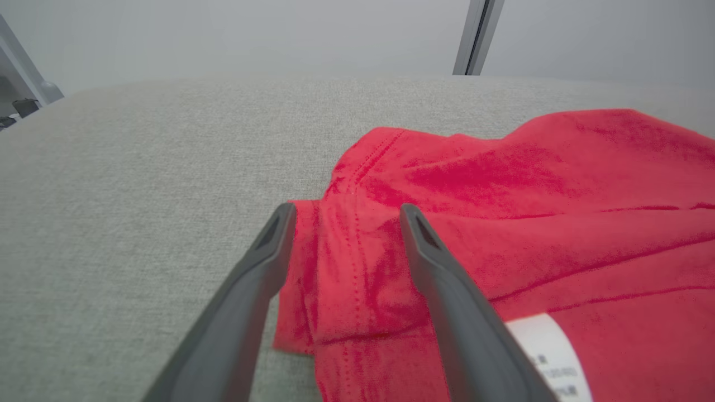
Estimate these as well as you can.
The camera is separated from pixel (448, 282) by 70 millimeters.
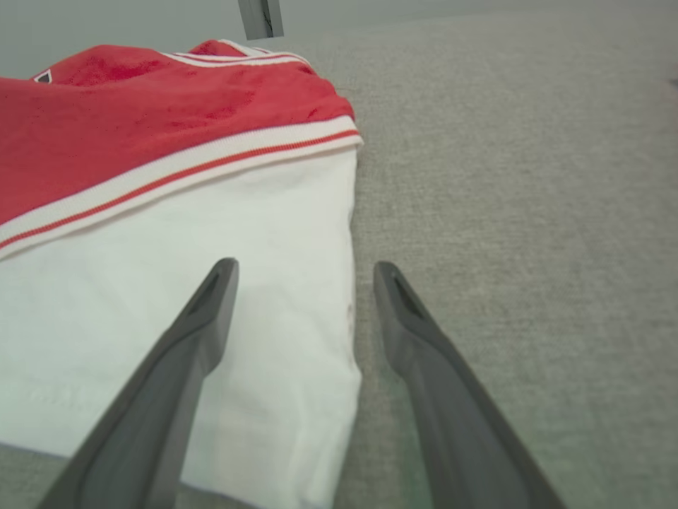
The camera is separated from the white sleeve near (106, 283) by 110 millimeters.
